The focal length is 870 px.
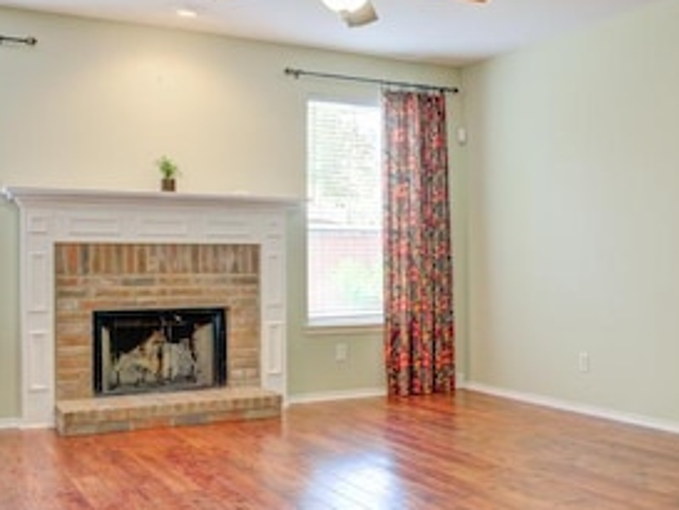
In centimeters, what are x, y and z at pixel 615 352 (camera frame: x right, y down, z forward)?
(196, 69, 600)

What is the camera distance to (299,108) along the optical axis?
713cm

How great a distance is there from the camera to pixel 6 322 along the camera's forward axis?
6258 millimetres

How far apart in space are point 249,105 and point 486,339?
276cm

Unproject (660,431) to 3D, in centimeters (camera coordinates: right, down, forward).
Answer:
(209, 115, 549)

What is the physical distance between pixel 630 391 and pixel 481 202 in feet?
7.51

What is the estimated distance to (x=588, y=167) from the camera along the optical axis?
6.26 meters

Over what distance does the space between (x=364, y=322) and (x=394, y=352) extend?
13.8 inches

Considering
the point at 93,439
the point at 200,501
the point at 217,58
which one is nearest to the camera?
the point at 200,501

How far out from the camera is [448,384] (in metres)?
7.51

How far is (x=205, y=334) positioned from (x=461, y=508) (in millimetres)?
3388

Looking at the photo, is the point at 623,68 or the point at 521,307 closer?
the point at 623,68

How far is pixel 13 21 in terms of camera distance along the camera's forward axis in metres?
6.32

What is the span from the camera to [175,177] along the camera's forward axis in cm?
669

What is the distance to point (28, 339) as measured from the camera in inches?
245

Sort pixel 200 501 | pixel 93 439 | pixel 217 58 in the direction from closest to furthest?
pixel 200 501 → pixel 93 439 → pixel 217 58

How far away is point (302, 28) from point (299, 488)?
141 inches

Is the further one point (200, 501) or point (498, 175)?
point (498, 175)

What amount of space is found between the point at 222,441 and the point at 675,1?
13.3 ft

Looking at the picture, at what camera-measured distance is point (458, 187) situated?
7663 mm

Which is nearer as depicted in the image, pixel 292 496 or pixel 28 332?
pixel 292 496

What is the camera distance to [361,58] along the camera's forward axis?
7.32 metres

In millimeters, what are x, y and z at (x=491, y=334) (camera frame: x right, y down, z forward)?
(1305, 677, 7365)
